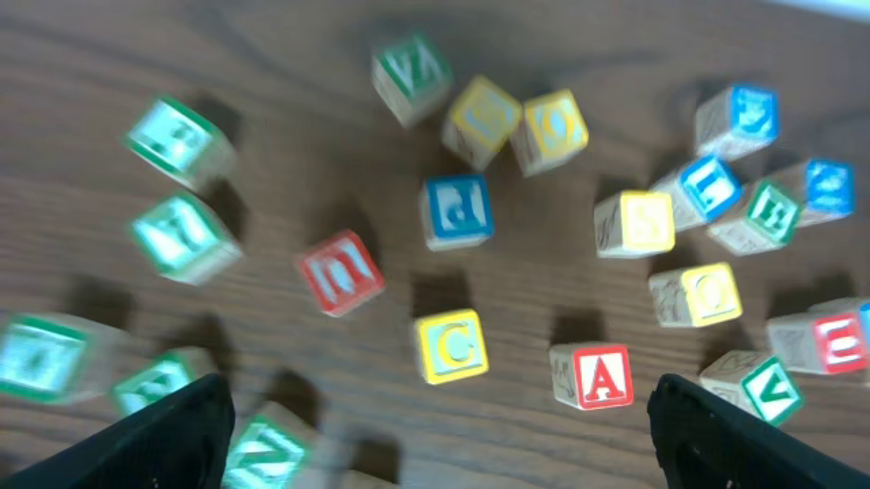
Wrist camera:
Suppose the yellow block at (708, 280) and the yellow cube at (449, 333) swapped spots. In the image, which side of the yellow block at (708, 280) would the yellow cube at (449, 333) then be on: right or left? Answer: Right.
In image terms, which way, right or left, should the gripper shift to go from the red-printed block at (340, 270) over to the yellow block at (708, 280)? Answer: Right.
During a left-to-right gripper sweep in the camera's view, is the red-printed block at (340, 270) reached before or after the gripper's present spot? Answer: Before.
